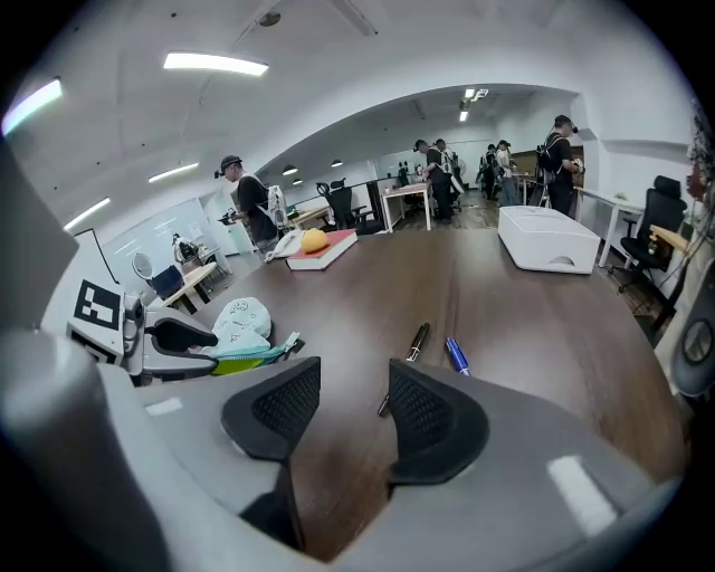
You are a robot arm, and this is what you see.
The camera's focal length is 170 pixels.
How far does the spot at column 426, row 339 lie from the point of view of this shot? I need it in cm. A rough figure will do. It's roughly 23 cm from the lens.
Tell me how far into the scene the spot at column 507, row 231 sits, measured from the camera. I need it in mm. The spot at column 507, row 231 sits about 352 mm away.
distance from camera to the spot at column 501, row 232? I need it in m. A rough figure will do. The spot at column 501, row 232 sits about 0.42 m away.
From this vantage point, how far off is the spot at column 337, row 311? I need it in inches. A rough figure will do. It's about 13 in away.
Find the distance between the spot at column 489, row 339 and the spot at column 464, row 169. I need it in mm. Best guess: 5797 mm.
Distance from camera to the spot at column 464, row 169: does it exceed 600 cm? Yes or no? no
